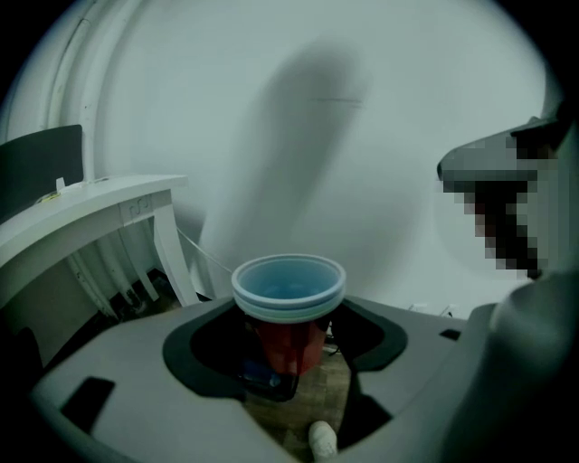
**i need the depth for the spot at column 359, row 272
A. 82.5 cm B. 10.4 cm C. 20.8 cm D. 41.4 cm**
D. 41.4 cm

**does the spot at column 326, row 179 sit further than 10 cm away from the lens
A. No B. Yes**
B. Yes

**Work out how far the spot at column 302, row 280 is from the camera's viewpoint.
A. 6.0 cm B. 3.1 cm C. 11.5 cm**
C. 11.5 cm

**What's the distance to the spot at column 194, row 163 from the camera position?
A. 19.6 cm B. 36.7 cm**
B. 36.7 cm

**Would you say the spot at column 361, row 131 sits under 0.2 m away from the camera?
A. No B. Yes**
A. No

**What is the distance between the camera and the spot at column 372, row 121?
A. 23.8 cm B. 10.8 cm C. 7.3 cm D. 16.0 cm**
A. 23.8 cm

